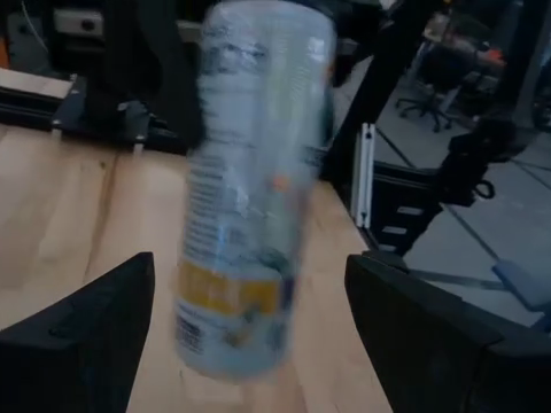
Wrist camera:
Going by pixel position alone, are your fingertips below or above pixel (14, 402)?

above

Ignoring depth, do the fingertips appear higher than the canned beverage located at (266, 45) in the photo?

no

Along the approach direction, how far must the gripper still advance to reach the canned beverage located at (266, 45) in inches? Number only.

2

